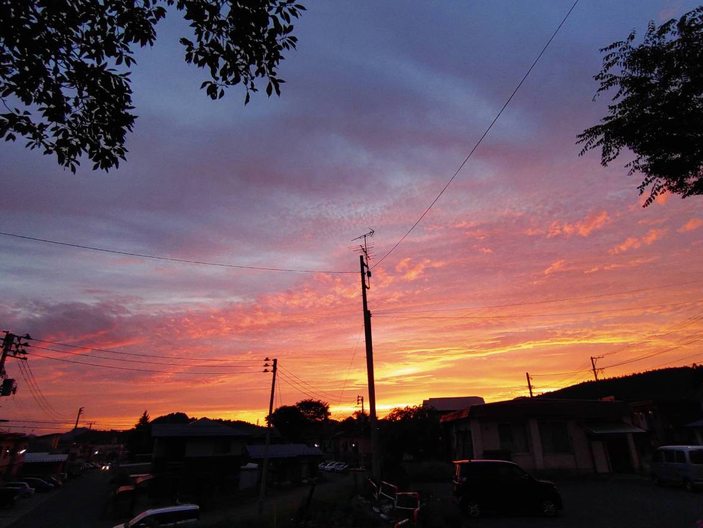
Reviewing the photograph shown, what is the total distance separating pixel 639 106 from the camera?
27.5 feet

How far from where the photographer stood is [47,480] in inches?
2130

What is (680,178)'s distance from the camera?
8901 millimetres

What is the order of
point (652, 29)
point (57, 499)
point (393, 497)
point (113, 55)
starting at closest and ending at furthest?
1. point (113, 55)
2. point (652, 29)
3. point (393, 497)
4. point (57, 499)

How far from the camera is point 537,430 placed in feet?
79.0

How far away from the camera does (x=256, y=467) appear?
4282 centimetres

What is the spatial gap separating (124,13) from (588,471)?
97.0ft

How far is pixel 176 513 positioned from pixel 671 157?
2100 centimetres

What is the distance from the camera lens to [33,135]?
5.60m

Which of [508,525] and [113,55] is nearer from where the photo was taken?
[113,55]

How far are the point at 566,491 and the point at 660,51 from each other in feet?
60.2

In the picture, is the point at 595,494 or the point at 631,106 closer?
the point at 631,106

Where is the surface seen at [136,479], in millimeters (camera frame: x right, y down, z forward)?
(-22673, 22733, 42846)

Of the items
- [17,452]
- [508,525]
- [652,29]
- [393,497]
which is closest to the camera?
[652,29]

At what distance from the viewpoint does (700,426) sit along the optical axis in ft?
125

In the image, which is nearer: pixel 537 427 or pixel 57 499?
pixel 537 427

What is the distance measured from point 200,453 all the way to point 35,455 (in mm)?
49676

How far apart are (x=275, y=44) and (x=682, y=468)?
908 inches

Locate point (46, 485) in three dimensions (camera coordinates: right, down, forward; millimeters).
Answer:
(-37315, 27088, 49954)

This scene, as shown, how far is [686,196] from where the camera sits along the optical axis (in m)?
9.16

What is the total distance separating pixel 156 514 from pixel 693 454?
75.7ft

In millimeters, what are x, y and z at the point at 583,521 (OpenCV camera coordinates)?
(7224, 7970, 12247)

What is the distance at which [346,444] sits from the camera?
257 feet
